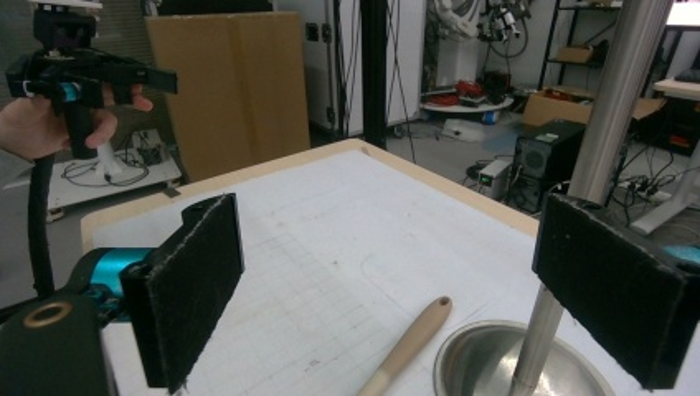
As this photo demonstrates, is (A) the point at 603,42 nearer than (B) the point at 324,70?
No

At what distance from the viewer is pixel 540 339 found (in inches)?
10.34

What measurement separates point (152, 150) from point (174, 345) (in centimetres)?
231.2

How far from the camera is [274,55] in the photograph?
6.114 feet

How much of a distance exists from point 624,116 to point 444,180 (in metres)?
0.470

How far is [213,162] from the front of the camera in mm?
1983

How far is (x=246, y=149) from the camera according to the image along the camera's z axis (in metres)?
2.022

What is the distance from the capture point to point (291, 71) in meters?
1.944

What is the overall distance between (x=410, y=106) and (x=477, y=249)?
222.3cm

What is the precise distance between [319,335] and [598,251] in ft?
1.078

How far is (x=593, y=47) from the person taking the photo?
257.9cm

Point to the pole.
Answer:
(578, 190)

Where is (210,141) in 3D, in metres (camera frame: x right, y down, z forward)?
(-0.749, -0.303, 1.925)

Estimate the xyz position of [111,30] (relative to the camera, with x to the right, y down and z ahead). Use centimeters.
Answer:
(-137.7, -96.5, 205.6)

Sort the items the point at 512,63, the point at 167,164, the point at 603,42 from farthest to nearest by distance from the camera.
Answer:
the point at 512,63 > the point at 603,42 > the point at 167,164

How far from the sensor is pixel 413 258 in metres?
0.462

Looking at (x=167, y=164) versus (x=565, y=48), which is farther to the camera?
(x=565, y=48)

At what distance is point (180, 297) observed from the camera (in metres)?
0.067
